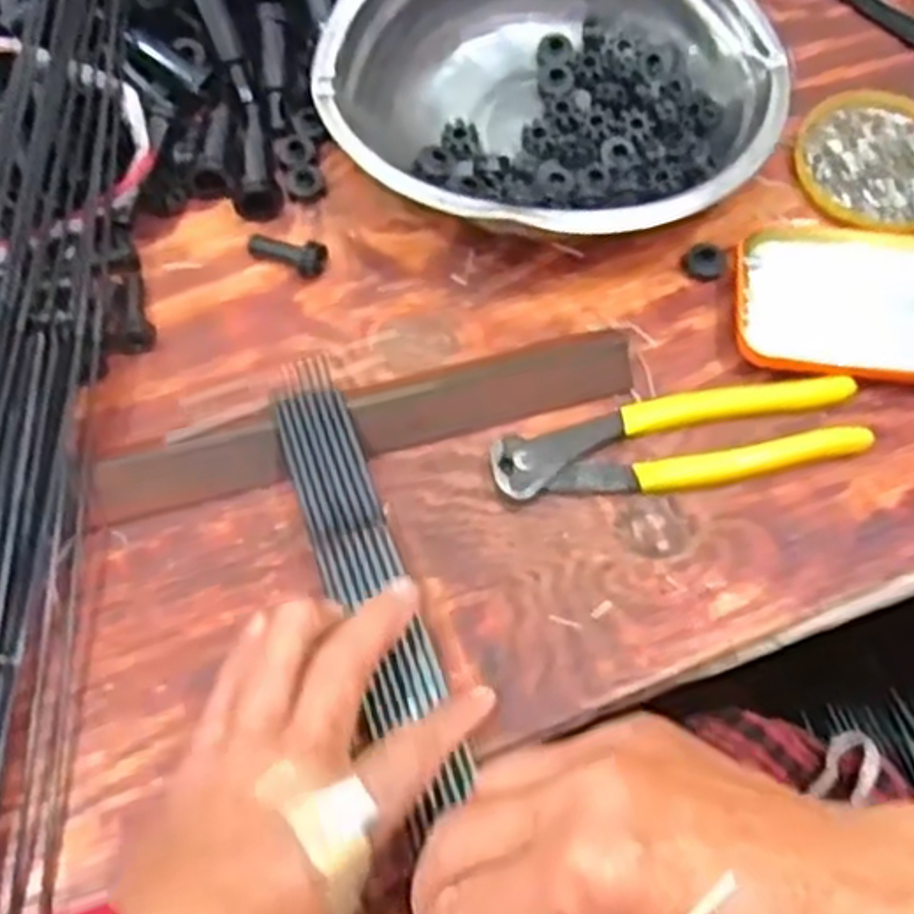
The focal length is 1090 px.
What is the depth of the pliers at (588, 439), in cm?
47.6
